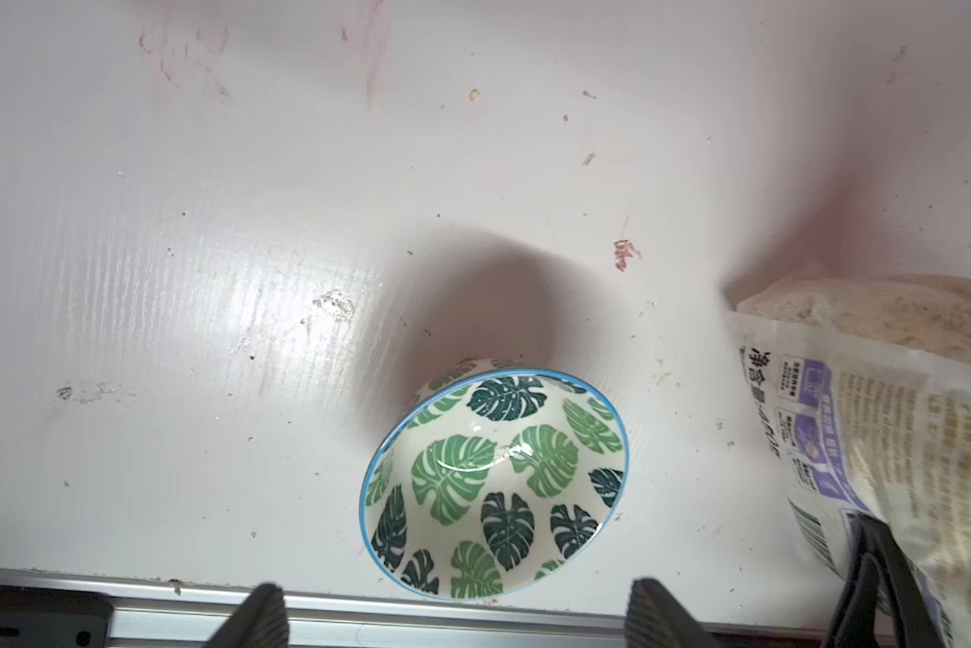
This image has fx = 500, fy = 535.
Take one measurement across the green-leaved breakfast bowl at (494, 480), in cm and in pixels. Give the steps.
Real span ~ 10.7 cm
Edges: (402, 418), (583, 548)
Span in the image = sqrt((583 - 402)**2 + (548 - 418)**2) = 223 px
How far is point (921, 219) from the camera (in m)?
0.282
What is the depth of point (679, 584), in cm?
37.5
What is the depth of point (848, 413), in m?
0.199
